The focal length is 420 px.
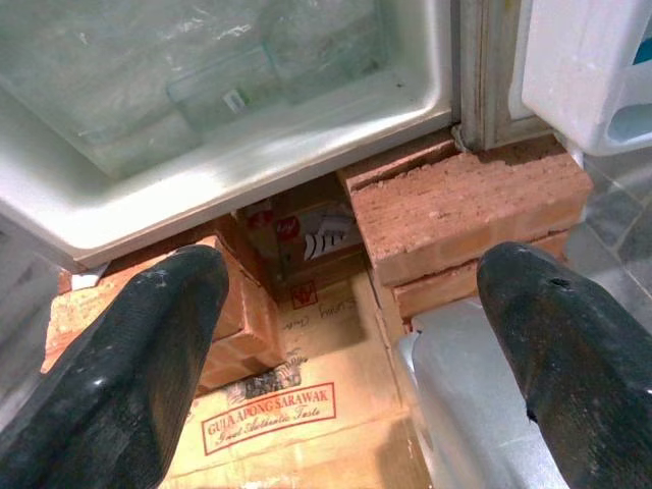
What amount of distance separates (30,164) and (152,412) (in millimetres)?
441

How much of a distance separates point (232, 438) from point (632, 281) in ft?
1.729

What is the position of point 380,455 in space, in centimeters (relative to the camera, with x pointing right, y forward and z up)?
(6.1, 46.4, -23.8)

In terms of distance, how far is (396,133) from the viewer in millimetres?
400

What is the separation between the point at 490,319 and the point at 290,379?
1.579 feet

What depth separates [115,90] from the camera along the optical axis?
394 mm

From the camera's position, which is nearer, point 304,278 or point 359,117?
point 359,117

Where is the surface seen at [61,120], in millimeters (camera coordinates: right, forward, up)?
(-260, 404, 122)

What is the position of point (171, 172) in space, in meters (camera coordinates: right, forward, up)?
(-0.169, 0.450, 0.078)

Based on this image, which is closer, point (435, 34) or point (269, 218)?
point (435, 34)

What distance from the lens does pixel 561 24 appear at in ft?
0.759

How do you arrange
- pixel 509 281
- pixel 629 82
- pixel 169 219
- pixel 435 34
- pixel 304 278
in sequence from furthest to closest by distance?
pixel 304 278
pixel 169 219
pixel 435 34
pixel 629 82
pixel 509 281

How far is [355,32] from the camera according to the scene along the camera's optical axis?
41.1 cm

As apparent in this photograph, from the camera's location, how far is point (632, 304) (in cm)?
48.0

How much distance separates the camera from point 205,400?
0.557 m

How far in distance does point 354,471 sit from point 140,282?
46.7 cm

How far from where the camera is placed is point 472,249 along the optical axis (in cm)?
38.9

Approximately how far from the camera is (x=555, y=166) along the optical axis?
14.65 inches

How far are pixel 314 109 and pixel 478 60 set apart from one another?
18.3 centimetres

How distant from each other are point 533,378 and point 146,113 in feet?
1.440

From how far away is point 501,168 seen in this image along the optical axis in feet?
1.265

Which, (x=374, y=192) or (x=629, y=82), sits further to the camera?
(x=374, y=192)

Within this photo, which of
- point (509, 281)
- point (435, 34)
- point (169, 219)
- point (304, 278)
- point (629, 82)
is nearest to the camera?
point (509, 281)
